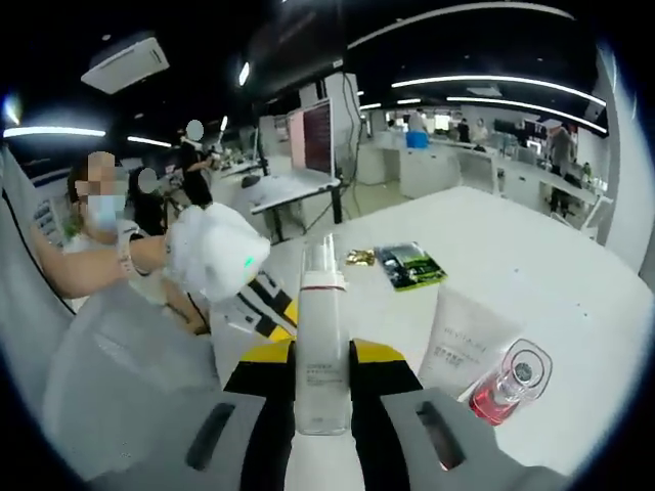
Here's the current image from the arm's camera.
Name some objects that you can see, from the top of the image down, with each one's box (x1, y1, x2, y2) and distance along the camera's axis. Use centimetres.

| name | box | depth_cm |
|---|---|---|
| computer monitor | [288, 98, 335, 178] | 62.0 |
| blue box | [406, 131, 429, 148] | 250.2 |
| white squeeze tube | [295, 234, 351, 435] | 8.5 |
| gold wrapped candy | [346, 250, 376, 266] | 49.1 |
| white squeeze tube | [419, 283, 521, 398] | 10.1 |

